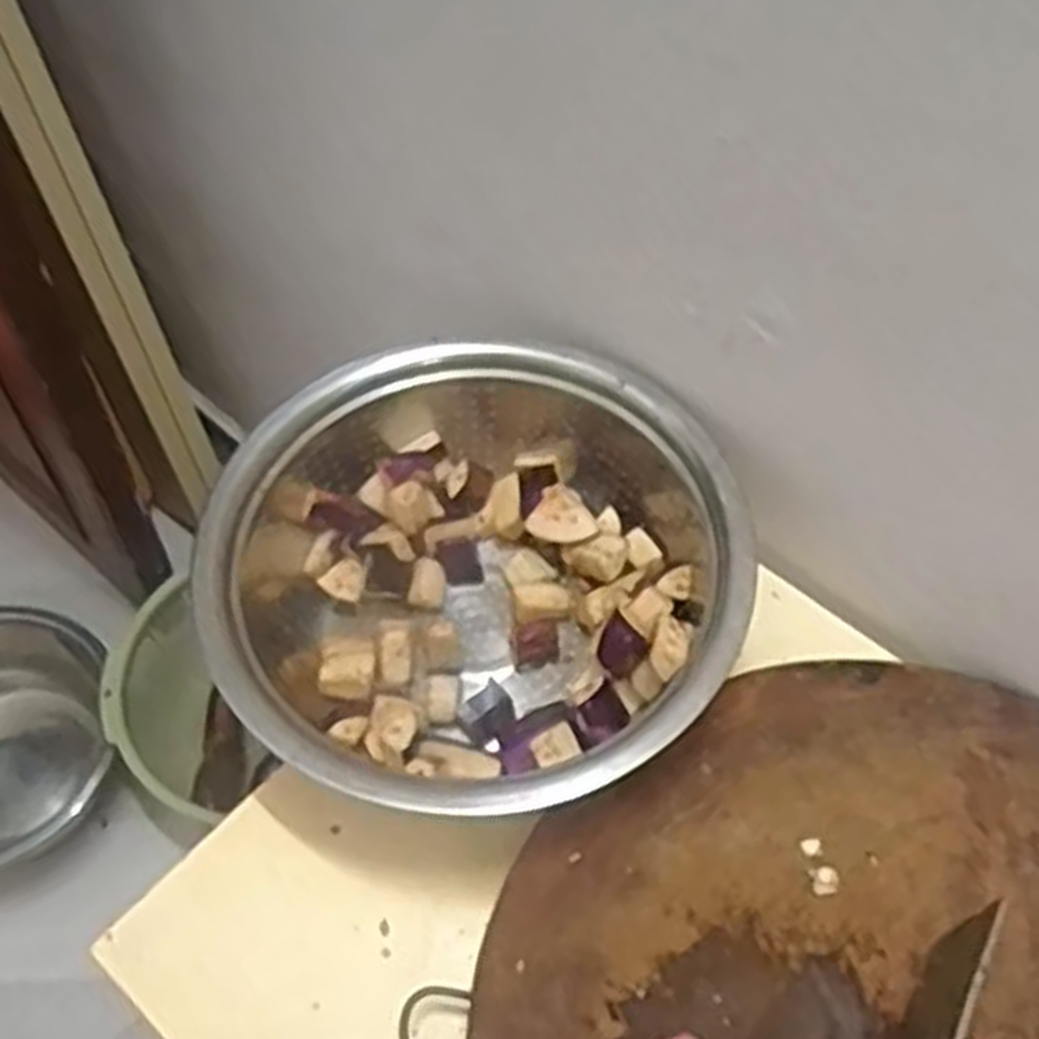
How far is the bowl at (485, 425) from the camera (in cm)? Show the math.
Endpoints: (192, 579), (757, 579)
True size ≈ 31.1 cm
Apparent size = 757 - 192 = 565 px
Focal length ≈ 1110 px
Distance = focal length × true size / apparent size = 1110 × 31.1 / 565 = 61.1 cm
